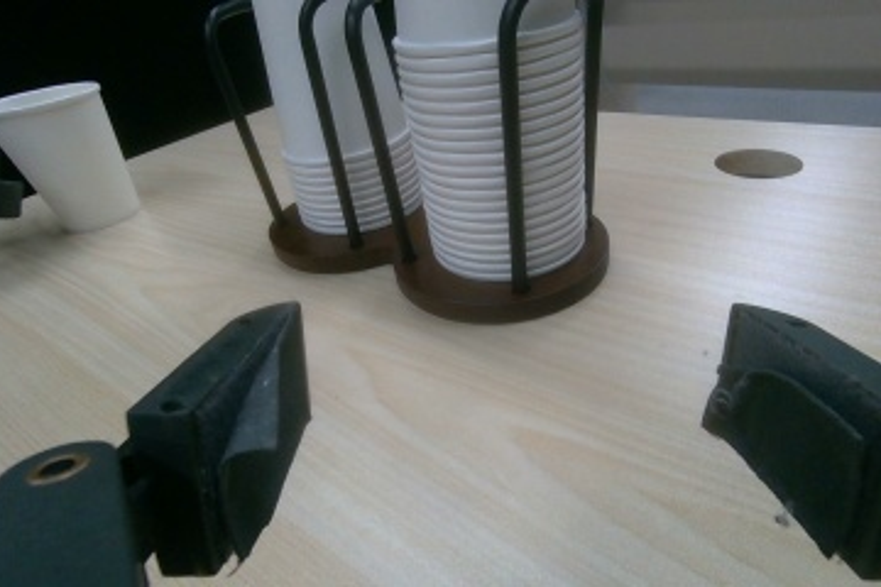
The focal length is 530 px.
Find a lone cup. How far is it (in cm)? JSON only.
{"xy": [59, 152], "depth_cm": 35.0}
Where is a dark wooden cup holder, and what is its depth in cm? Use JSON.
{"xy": [500, 287], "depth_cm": 23.5}
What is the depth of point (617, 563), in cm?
14.2
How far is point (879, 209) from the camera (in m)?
0.271
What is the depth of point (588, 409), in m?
0.187
